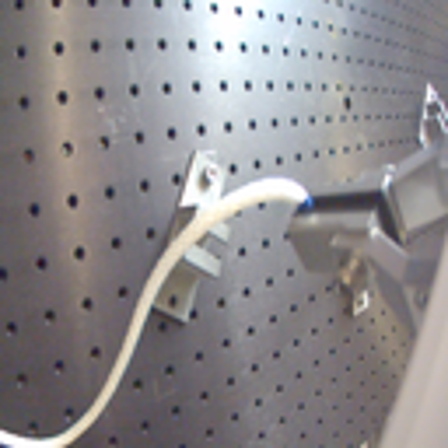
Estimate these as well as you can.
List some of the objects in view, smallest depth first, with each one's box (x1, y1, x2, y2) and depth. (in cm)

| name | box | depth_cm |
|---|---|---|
| silver metal bracket | [154, 150, 231, 322] | 26.1 |
| silver metal bracket | [420, 84, 448, 147] | 48.4 |

